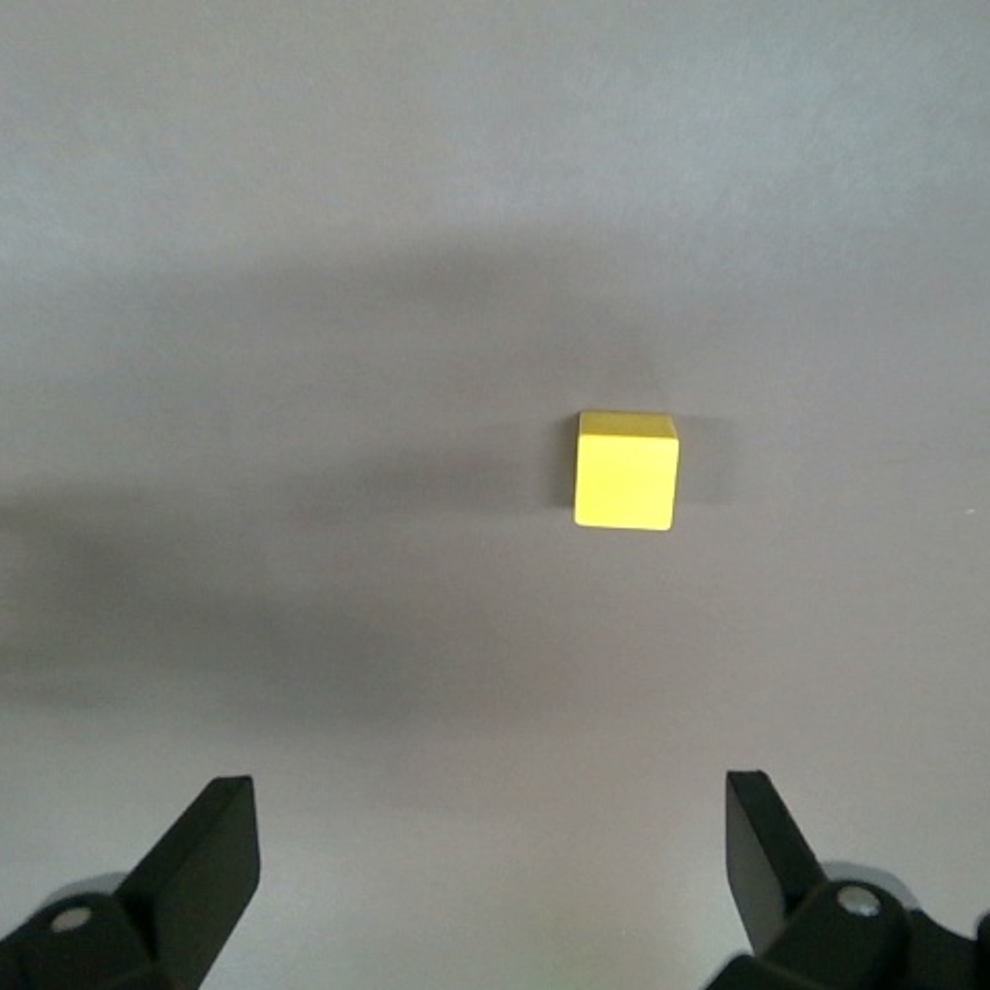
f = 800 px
Input: More than 4 inches wide: is that true of the yellow block?
Output: No
